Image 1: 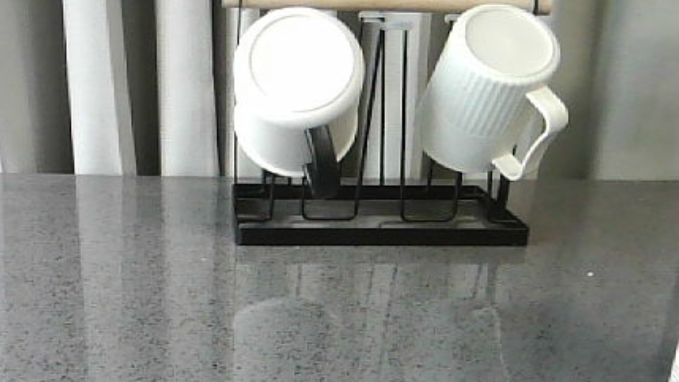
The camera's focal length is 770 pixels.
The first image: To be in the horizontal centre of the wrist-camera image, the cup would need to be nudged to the left.
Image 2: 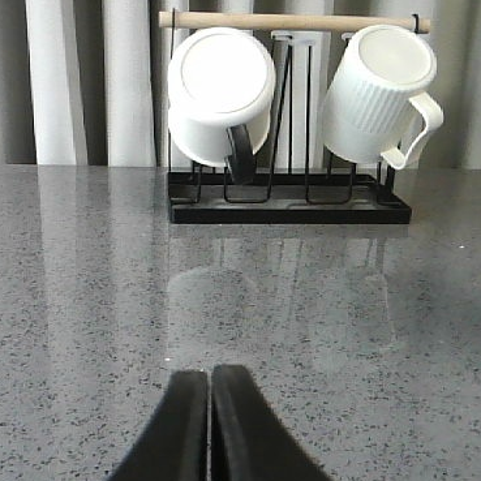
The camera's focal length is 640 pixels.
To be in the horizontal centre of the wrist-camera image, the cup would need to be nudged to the left.
